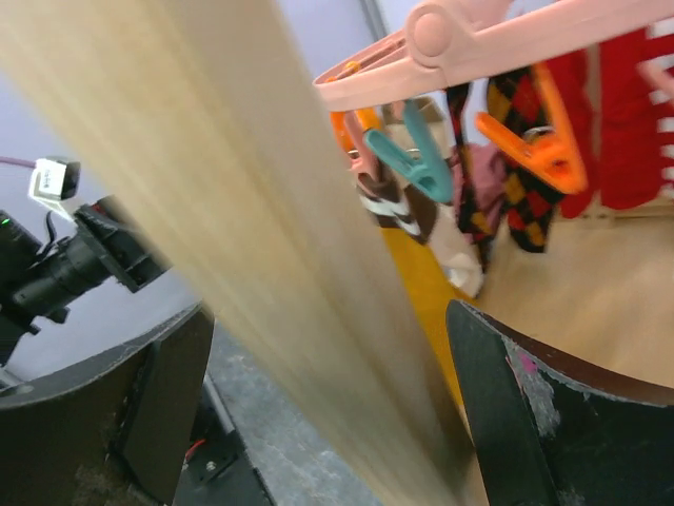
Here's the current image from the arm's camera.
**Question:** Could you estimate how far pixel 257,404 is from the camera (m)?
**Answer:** 0.650 m.

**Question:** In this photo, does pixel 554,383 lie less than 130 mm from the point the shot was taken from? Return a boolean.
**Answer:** True

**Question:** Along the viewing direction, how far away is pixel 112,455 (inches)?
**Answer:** 3.2 in.

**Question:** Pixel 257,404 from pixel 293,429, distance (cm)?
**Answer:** 8.8 cm.

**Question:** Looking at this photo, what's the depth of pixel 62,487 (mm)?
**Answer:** 68 mm.

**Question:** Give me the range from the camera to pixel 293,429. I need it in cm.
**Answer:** 58.9 cm.

